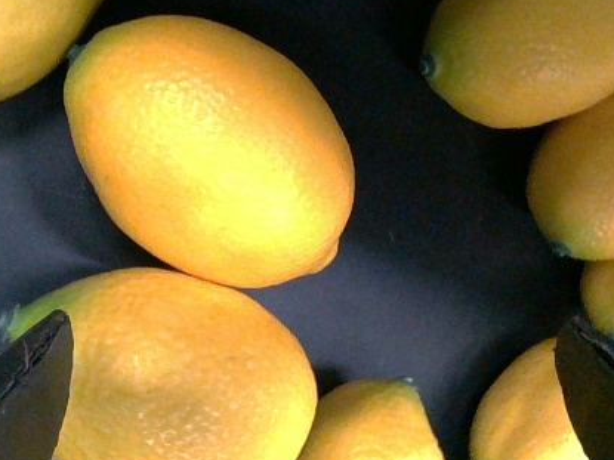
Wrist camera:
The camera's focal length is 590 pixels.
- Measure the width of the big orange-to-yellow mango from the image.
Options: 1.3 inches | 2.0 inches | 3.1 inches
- 3.1 inches
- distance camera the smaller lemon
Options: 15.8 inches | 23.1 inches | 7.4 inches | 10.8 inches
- 7.4 inches
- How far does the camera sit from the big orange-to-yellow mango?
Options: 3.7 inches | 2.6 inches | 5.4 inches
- 5.4 inches
